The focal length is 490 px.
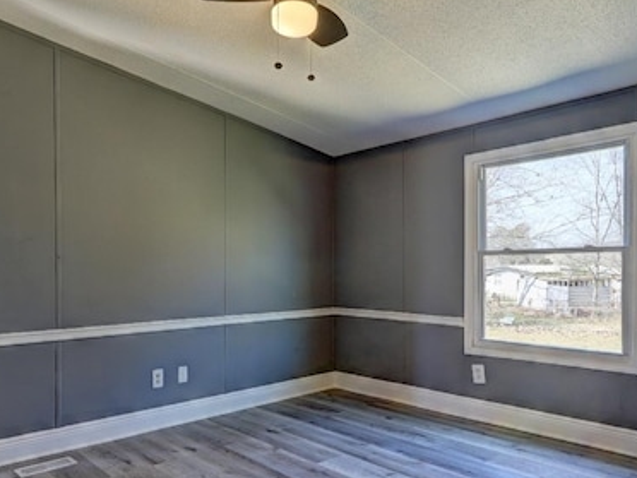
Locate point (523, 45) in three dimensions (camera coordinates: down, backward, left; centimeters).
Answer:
(-112, -301, -119)

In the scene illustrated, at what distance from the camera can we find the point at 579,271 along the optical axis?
11.8ft

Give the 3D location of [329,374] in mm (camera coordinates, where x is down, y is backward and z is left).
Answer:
(1447, -5125, -108)

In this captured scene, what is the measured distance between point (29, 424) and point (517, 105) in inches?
163

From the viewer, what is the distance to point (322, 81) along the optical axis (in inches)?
143

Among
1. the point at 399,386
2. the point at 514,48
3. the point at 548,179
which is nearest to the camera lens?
the point at 514,48

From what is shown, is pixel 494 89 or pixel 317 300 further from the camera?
pixel 317 300

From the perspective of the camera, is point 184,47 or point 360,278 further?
point 360,278

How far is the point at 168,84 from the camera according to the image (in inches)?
155

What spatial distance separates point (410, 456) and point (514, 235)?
1.89m

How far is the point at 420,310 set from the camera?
177 inches

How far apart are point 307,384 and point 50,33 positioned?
369cm

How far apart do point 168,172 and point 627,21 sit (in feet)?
10.3

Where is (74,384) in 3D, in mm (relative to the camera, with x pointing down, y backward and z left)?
(1039, -3330, 1739)

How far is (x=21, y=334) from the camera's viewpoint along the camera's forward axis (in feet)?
10.2

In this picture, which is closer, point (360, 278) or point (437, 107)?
point (437, 107)

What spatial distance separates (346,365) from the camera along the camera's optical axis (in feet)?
16.6

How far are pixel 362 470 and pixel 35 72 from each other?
340 cm

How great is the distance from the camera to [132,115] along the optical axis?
3.78 meters

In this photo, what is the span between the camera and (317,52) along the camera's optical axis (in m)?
3.24

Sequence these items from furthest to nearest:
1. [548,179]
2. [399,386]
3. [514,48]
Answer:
[399,386], [548,179], [514,48]

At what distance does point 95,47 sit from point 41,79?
43cm

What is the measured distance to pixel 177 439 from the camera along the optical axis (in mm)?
3483
